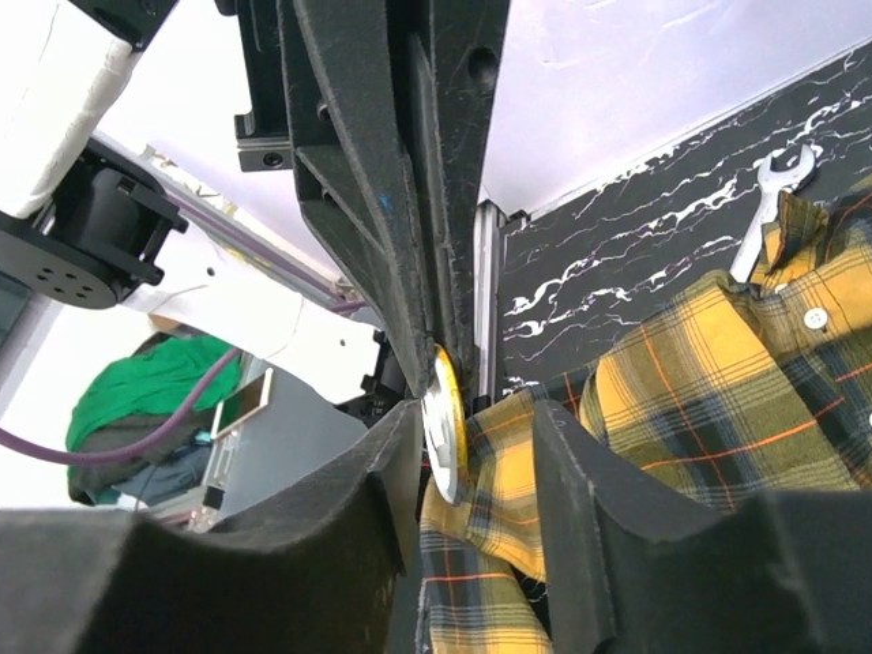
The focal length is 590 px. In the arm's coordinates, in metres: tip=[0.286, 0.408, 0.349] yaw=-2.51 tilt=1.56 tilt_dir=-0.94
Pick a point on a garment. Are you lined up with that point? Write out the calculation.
Garment: at (867, 375)
Going straight down, the gripper lands at: (794, 635)
Gap right in the picture ≈ 0.096 m
Gap up in the picture ≈ 0.122 m
Picture right, in the arm's axes = (cos(yaw), sin(yaw)) = (cos(-2.51), sin(-2.51)) = (-0.807, -0.590)
Picture up, in the arm's axes = (-sin(yaw), cos(yaw)) = (0.590, -0.807)
Move = gap right · picture right + gap up · picture up = 0.096 · (-0.807, -0.590) + 0.122 · (0.590, -0.807) = (-0.005, -0.155) m
New position = tip + move = (0.286, 0.408) + (-0.005, -0.155) = (0.281, 0.253) m
Distance to move = √((-0.005)² + (-0.155)²) = 0.155 m
Lined up (within 0.02 m)? 0.155 ≥ 0.02, so no
